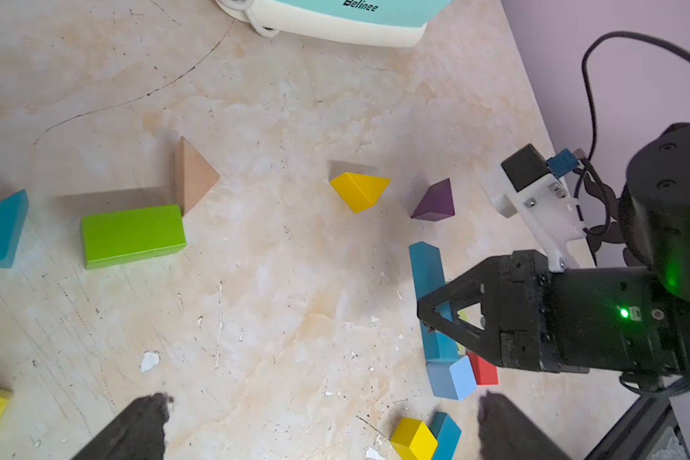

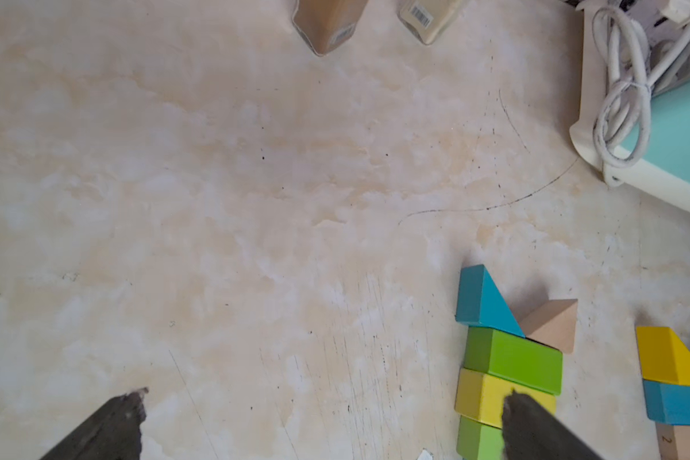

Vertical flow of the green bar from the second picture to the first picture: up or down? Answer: up
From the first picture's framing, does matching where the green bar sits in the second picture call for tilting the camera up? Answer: yes
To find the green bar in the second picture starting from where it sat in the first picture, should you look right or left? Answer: right
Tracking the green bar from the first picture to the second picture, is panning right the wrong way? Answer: no
